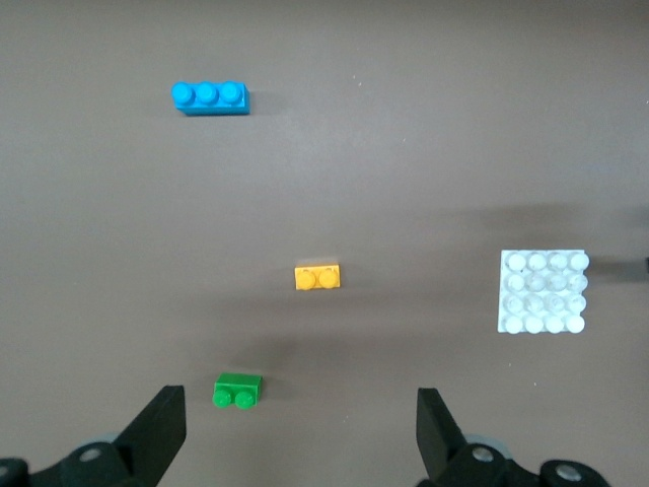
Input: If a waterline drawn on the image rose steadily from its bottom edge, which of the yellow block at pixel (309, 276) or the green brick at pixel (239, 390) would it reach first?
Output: the green brick
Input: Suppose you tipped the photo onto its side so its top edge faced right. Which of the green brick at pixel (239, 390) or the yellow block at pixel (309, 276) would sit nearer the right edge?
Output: the yellow block
